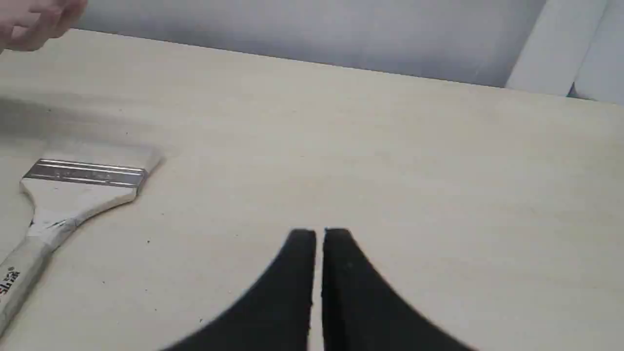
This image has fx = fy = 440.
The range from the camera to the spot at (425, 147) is 51.0cm.
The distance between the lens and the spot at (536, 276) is 36.1cm.
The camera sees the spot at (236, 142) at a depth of 46.9cm.
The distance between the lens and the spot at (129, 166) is 40.7cm.
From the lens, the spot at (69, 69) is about 55.7cm away.
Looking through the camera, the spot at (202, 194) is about 39.2cm away.
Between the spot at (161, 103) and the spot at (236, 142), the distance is 11.8cm.
